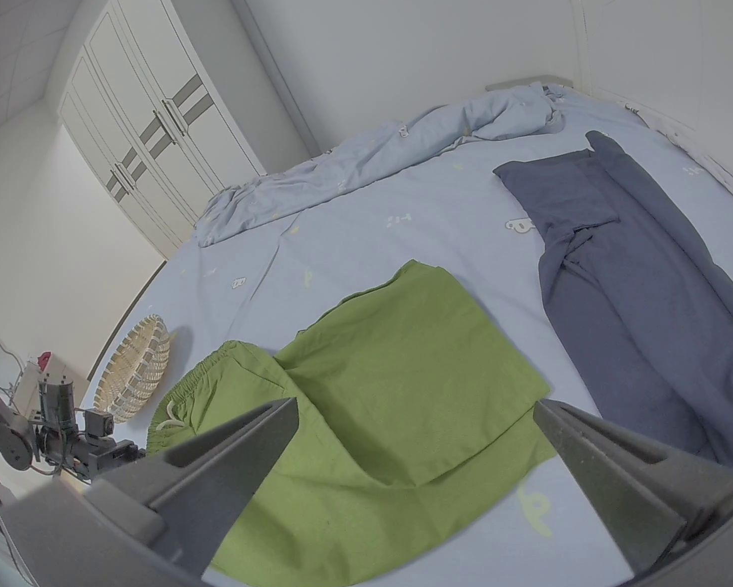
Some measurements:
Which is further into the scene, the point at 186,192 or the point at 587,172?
That's the point at 186,192.

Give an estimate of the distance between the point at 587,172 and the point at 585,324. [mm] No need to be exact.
~317mm

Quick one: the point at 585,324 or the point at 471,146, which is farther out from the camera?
It would be the point at 471,146.

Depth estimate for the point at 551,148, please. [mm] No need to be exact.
Its depth is about 428mm.

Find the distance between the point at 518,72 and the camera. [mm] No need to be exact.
Maybe 961mm.

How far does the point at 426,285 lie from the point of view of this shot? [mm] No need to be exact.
The camera is 295mm from the point at 426,285.

